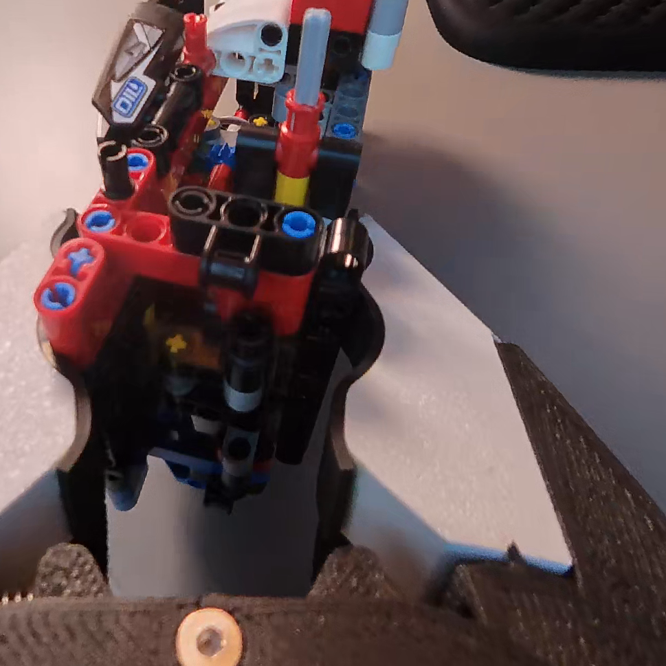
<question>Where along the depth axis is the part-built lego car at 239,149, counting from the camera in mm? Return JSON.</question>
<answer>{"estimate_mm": 104}</answer>
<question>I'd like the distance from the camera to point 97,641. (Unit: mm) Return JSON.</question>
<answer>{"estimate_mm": 50}</answer>
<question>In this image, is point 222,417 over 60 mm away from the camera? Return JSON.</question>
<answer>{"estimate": true}</answer>
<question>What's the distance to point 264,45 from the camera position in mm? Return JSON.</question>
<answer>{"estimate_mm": 116}</answer>
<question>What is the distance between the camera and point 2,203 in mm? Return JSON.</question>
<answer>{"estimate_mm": 224}</answer>
